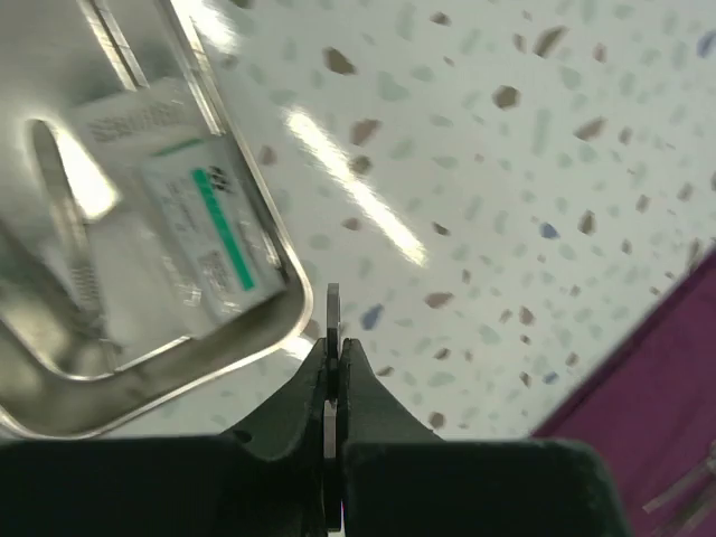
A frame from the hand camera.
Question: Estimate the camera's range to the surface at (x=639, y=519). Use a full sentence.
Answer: Along the camera's viewing axis, the surface at (x=639, y=519) is 54.5 cm out.

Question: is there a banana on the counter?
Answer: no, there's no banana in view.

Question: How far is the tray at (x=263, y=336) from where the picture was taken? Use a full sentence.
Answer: The range from the camera to the tray at (x=263, y=336) is 24.3 cm.

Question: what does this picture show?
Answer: it's a gripper's view of a speckled countertop with a metal tray of items on the left and a purple cloth on the right.

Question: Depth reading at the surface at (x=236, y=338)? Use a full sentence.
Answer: The scene depth at the surface at (x=236, y=338) is 25.0 cm.

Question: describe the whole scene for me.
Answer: a shiny metal tray sits on a white speckled surface, holding a metal tool and a clear packet with a white and green label. a piece of purple cloth with something metallic on it is at the lower right. the dark gripper reaches in from the bottom, and bright light reflects off the surface.

